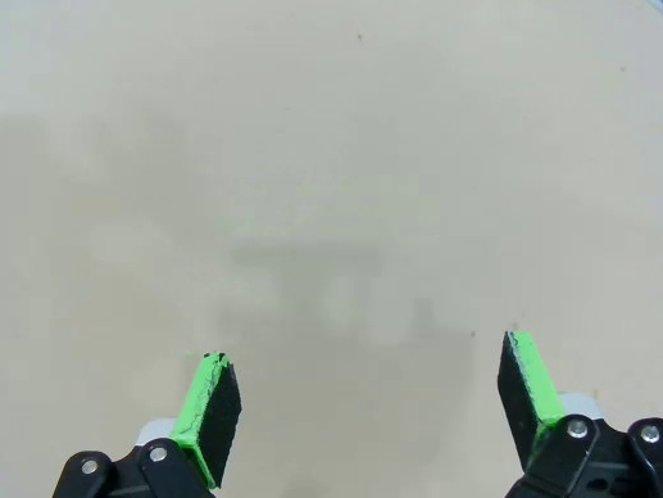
the spot at pixel (271, 306) depth estimate = 24.7 centimetres
which farther the spot at pixel (394, 329) or the spot at pixel (182, 496) = The spot at pixel (394, 329)
camera range to the spot at pixel (389, 54) = 26.7 centimetres
the spot at pixel (472, 467) distance from lens = 24.8 centimetres
depth to the spot at pixel (37, 366) = 23.1 centimetres
the spot at pixel (653, 309) depth (from camera) = 26.8 centimetres
